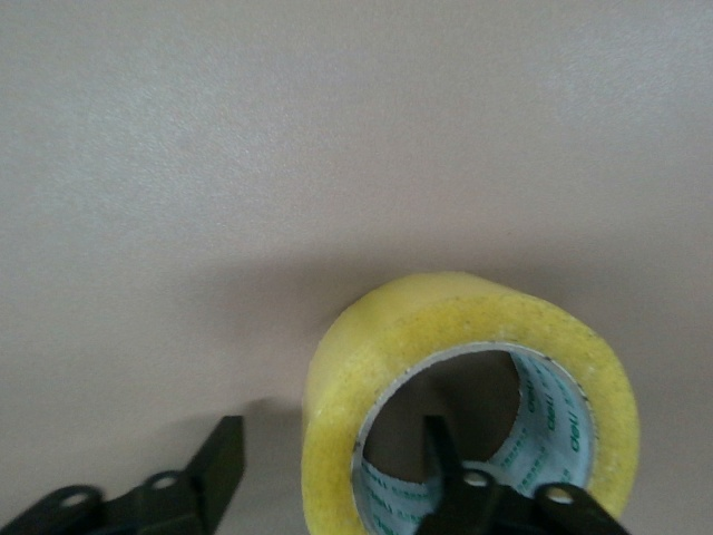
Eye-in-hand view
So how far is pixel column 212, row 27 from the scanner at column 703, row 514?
not in the image
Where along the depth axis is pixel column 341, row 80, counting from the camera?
152 mm
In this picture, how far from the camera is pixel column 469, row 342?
124 mm
